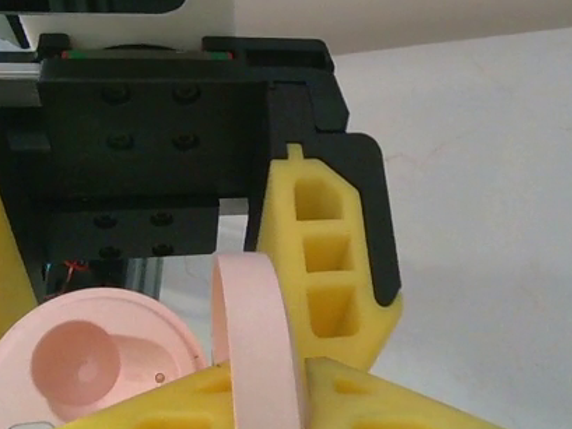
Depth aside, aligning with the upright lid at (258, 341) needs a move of 0.3 cm left and 2.4 cm up.
